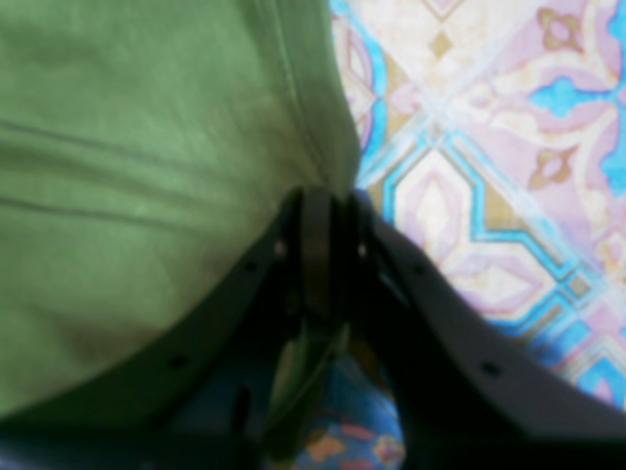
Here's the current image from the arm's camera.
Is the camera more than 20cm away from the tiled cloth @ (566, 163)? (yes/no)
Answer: No
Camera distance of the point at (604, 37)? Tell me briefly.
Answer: Maybe 11.6cm.
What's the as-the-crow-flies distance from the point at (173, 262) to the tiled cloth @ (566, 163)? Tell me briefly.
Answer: Close to 14.7cm.
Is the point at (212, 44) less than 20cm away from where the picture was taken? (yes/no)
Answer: Yes
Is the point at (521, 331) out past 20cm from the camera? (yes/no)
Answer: No
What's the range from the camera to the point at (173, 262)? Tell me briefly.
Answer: It's roughly 13.9cm from the lens.
